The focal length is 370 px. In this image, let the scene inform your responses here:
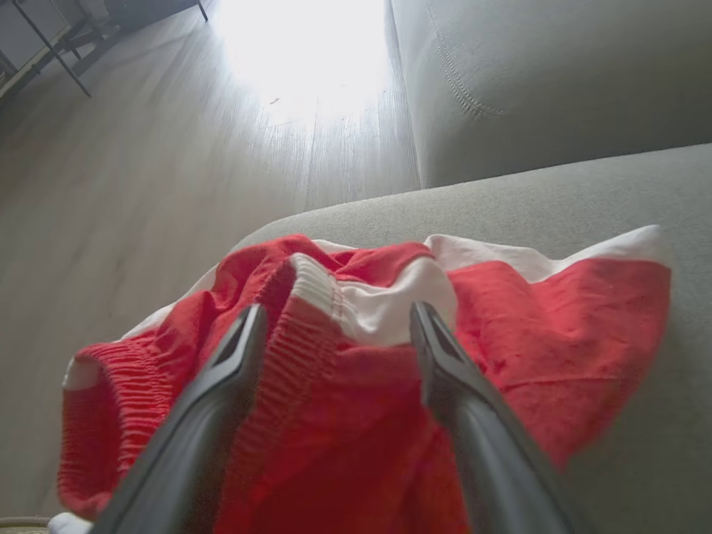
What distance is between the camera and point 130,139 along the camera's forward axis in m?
1.205

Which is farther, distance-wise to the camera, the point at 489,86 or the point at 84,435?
the point at 489,86

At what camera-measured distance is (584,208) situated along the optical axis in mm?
235

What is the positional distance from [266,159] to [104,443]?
946mm

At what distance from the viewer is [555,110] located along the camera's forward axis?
37.2 centimetres

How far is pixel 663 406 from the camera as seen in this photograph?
6.56 inches

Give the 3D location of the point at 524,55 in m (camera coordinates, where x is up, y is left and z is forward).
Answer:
(0.227, -0.180, 0.383)

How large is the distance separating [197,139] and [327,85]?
1.472 ft

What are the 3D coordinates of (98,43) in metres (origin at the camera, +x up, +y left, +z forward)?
(1.303, 1.497, 1.914)

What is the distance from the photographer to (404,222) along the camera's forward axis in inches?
10.42

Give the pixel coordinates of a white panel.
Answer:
(396,296)

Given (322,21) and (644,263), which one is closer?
(644,263)

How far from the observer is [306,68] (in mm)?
1206

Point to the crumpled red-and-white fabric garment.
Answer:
(343,401)

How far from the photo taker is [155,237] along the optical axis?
2.966ft

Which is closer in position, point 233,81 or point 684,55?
point 684,55

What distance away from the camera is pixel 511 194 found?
258 mm

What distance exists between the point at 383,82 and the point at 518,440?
1155mm

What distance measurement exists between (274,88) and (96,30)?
1.724 m

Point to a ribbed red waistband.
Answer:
[299,334]
